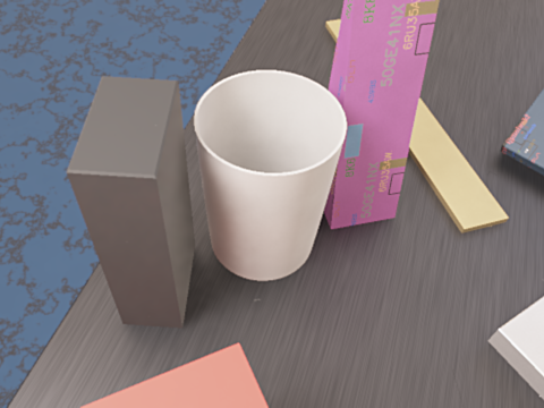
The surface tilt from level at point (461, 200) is 0 degrees.
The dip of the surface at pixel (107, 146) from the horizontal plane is 0 degrees.
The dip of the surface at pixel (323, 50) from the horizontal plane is 0 degrees.
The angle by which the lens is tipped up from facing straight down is 38 degrees.
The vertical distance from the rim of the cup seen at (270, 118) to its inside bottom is 9 centimetres.
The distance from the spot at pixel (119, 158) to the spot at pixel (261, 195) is 7 centimetres.
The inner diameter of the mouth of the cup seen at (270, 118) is 7 centimetres.
